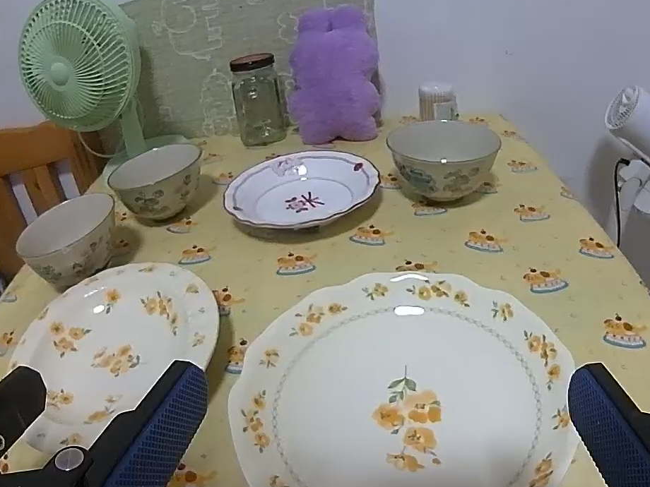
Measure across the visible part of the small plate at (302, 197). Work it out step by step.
True span ≈ 17.6 cm
Edge pixels: (223, 201), (379, 181)
Apparent span = √((379 − 223)² + (201 − 181)²) = 157 px
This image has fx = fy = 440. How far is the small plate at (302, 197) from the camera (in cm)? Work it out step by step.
Depth = focal length × true span ÷ apparent span = 440 × 17.6 ÷ 157 = 49.3 cm
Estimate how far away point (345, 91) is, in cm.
61.2
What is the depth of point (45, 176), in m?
0.70
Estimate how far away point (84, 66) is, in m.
0.44
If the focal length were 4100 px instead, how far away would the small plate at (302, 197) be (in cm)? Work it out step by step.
Depth = focal length × true span ÷ apparent span = 4100 × 17.6 ÷ 157 = 459.6 cm
